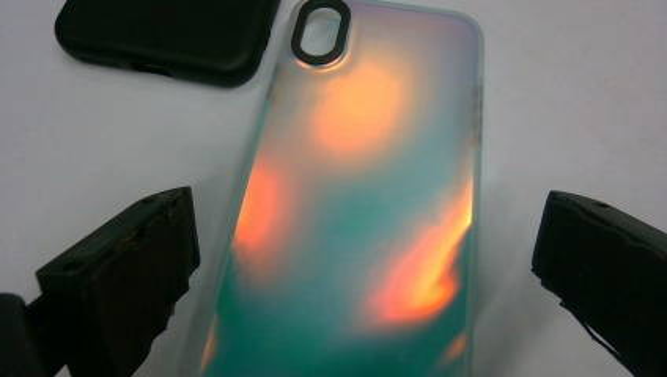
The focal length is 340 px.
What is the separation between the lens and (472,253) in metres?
0.111

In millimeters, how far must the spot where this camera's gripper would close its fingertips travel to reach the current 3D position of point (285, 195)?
26

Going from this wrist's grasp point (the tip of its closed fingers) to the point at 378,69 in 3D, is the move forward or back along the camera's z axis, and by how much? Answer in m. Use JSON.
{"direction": "forward", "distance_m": 0.020}

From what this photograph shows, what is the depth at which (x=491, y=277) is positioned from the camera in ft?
0.360

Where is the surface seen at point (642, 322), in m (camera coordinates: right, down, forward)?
(0.056, 0.024, 0.062)

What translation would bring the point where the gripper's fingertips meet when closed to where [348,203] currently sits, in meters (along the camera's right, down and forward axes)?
(-0.005, 0.003, 0.003)

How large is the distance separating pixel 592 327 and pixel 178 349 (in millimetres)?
106

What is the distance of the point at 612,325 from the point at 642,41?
0.449 ft

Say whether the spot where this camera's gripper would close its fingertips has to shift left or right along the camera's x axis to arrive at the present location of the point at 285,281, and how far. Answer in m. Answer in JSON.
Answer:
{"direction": "left", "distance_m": 0.025}

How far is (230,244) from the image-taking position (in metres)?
0.111

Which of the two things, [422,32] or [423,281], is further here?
[422,32]

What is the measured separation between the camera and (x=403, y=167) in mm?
120

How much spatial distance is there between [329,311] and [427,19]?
0.397 feet

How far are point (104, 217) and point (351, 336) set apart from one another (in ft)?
0.292

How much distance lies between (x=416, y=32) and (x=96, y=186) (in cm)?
13.2

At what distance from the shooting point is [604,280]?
68 millimetres

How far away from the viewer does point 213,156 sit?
12.0 centimetres

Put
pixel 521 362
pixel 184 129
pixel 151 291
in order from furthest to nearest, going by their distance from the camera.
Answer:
pixel 184 129 → pixel 521 362 → pixel 151 291

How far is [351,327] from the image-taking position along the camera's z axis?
103 millimetres

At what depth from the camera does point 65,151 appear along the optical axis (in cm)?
11.9

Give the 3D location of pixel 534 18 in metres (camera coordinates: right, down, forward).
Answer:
(0.085, -0.073, 0.144)

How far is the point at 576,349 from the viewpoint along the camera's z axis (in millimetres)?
104

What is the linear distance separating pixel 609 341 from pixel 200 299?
0.340 feet

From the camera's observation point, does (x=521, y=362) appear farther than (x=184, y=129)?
No

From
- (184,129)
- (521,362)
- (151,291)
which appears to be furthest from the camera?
(184,129)

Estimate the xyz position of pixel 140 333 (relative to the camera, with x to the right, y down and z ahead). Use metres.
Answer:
(-0.038, 0.028, 0.066)

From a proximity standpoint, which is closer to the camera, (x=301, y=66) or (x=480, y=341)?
(x=480, y=341)
